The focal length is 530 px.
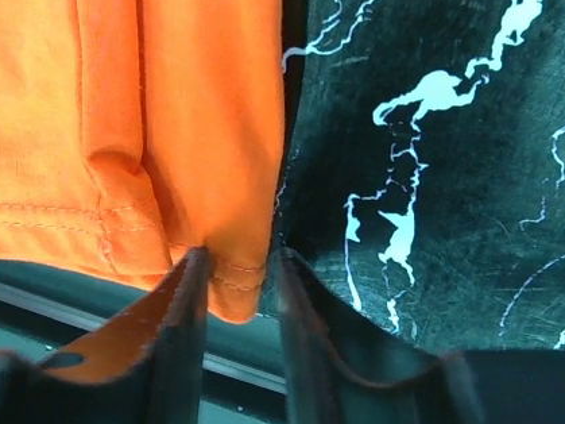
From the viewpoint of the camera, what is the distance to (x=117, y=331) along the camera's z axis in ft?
0.288

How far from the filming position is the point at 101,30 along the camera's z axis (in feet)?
0.382

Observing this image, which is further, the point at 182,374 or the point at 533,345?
the point at 533,345

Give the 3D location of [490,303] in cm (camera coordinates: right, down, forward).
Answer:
(5.4, 2.4, 14.3)

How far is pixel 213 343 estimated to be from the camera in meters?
0.186

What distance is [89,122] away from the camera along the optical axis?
0.408 ft

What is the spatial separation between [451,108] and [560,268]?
49 millimetres

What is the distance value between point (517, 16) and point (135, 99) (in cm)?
8.7

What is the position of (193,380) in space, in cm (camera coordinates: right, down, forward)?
(-1.9, 3.5, 11.1)

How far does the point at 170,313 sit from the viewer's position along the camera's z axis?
9.6cm

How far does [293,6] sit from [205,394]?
0.443 ft

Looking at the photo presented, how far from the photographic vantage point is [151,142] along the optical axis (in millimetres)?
133

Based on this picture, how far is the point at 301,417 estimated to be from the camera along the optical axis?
0.096 metres

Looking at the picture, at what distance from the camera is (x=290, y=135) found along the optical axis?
0.444 ft

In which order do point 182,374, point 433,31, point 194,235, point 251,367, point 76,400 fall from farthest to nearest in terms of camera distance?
1. point 251,367
2. point 194,235
3. point 433,31
4. point 182,374
5. point 76,400

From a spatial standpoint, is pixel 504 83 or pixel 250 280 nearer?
pixel 504 83

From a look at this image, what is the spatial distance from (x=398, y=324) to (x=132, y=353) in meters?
0.094

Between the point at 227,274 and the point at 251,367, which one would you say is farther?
the point at 251,367

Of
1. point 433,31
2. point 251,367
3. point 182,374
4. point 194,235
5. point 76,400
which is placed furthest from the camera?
point 251,367

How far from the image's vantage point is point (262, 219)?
139 millimetres

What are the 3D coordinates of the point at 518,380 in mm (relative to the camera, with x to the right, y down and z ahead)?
(15, 10, 34)

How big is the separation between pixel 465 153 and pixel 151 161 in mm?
78

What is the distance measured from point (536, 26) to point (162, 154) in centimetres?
9.0
